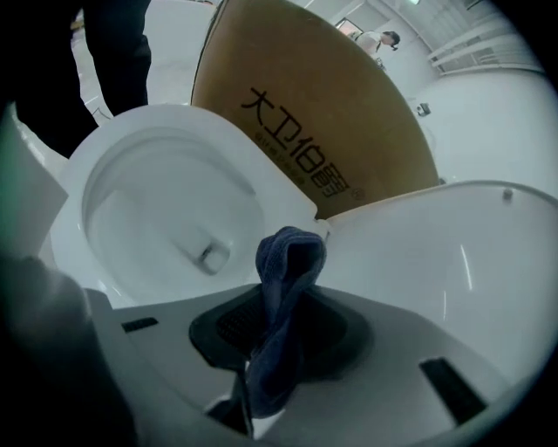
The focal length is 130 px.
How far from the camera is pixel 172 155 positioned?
0.771 ft

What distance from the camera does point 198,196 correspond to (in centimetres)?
30.8

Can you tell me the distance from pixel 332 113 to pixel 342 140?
0.206 feet

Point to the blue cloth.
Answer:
(287, 261)

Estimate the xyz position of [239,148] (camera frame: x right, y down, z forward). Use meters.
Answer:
(-0.078, -0.137, 0.226)

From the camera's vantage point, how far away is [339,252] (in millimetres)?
206

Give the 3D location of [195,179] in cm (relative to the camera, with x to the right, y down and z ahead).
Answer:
(-21.1, -10.3, 28.7)

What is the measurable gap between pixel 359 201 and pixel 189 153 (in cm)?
44.0

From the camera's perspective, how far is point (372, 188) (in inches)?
11.01

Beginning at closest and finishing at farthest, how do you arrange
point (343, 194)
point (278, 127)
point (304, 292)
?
point (304, 292), point (278, 127), point (343, 194)

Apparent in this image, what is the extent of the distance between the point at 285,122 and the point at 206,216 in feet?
1.042

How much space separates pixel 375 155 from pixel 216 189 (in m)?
0.376

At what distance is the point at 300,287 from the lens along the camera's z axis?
3.73 inches

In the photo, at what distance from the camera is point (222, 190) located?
31.1 cm

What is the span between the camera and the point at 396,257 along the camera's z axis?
12.9 centimetres

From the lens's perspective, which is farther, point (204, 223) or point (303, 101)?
point (204, 223)

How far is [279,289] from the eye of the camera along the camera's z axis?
9.4 cm

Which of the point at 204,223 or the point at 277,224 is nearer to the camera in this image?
the point at 277,224
